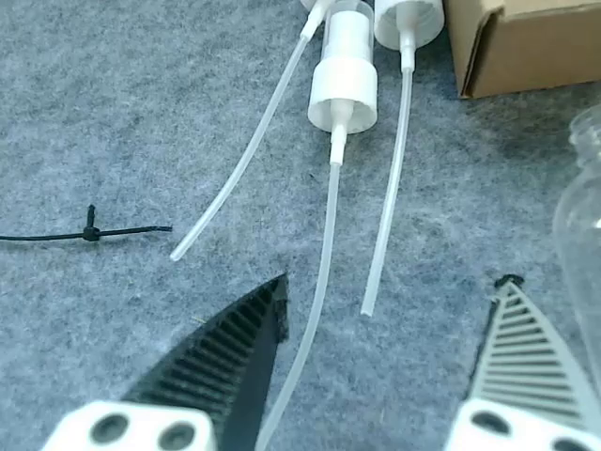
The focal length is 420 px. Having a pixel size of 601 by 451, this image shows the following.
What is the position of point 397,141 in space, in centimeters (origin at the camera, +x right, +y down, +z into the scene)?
(3.4, -2.9, 14.7)

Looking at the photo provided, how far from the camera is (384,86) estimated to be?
5.98 inches

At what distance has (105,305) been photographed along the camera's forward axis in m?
0.156

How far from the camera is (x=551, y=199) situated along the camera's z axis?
5.19 inches

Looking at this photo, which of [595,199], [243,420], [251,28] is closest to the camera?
[243,420]

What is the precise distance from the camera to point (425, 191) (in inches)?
5.54

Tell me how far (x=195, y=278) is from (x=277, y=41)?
9.6 cm

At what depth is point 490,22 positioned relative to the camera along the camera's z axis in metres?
0.108

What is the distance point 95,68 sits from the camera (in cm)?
18.3

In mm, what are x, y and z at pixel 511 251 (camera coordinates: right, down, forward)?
(65, 8, 131)

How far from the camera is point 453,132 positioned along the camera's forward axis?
0.469ft

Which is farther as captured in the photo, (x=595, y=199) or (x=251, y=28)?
(x=251, y=28)

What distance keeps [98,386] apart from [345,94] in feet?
0.430

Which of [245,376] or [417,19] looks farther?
[417,19]

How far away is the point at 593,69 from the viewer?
129mm

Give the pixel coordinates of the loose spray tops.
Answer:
[344, 80]

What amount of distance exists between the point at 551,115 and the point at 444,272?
6.2 cm

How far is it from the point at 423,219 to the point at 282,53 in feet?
0.276
